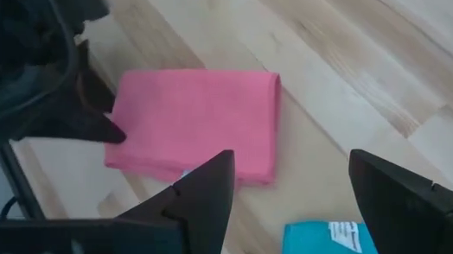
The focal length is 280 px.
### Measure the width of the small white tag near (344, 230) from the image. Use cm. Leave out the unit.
2.0

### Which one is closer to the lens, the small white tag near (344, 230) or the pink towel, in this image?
small white tag

